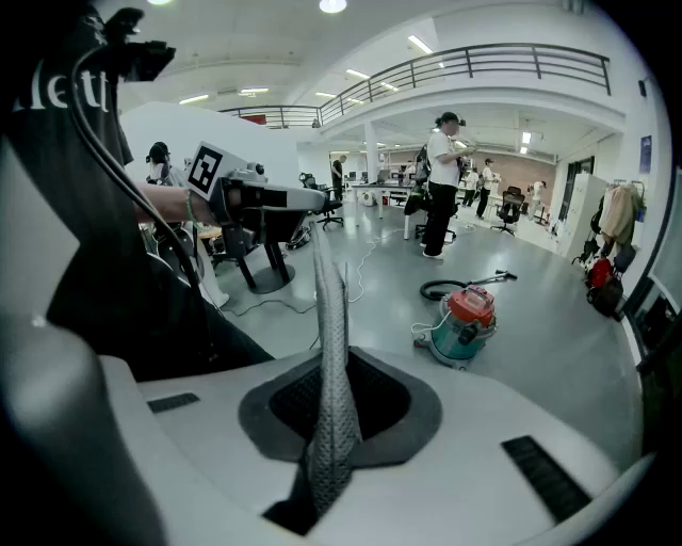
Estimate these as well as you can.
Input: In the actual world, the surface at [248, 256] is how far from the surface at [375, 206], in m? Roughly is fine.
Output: 3.5
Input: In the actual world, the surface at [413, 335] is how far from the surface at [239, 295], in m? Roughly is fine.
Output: 1.7
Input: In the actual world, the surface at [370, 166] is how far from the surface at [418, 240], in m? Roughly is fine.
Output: 2.9
